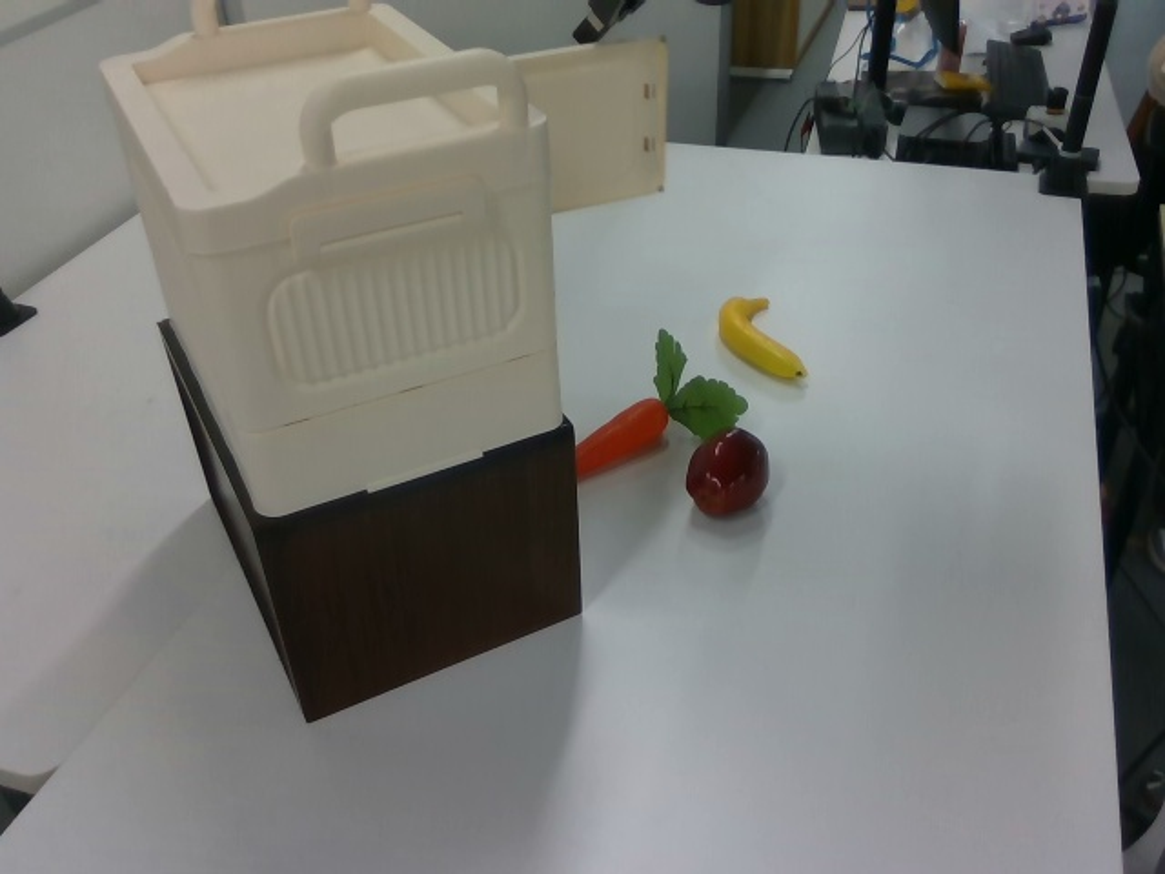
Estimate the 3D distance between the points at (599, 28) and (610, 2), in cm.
5.9
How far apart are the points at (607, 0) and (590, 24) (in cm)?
5.7
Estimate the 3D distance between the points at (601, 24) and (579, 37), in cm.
3.2
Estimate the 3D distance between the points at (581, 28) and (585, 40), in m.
0.012
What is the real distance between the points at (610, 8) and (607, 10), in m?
0.022
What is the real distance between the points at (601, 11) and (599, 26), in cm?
2.6
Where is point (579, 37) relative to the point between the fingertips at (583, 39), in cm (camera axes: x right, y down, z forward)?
-0.4, 0.1, -0.7
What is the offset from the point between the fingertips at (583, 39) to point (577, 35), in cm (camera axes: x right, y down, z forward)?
-0.5, -0.1, -0.7
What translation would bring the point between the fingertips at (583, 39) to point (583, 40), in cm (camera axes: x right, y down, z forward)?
0.0, 0.6, -1.2
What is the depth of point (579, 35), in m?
1.059
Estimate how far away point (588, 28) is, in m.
1.050
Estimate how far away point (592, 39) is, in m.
1.061
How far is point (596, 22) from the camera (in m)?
1.046
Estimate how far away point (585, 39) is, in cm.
105.7
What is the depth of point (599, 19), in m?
1.040
